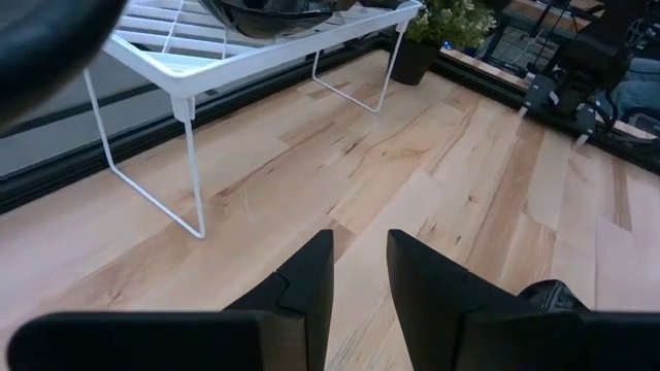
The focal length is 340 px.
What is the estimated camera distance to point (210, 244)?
285 mm

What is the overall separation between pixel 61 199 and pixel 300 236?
8.26 inches

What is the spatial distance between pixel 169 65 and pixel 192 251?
15.1cm

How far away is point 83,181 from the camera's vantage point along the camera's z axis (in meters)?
0.30

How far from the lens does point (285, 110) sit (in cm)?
45.6

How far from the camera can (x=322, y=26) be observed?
290mm

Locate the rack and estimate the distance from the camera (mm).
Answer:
(258,62), 220 mm

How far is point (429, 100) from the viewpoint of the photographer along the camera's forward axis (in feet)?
1.88

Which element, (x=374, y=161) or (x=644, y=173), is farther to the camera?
(x=644, y=173)

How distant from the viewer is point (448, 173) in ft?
1.41

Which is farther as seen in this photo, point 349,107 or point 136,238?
point 349,107

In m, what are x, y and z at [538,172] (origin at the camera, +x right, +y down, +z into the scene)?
(0.295, -0.024, 0.474)

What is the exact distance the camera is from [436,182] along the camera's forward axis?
0.41m

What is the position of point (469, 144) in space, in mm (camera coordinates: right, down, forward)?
(203, -66, 492)

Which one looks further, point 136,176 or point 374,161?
point 374,161

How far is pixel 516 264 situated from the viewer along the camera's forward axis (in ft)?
1.11

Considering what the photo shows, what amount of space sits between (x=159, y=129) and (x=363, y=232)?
0.24 metres

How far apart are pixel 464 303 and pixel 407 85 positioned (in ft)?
1.92
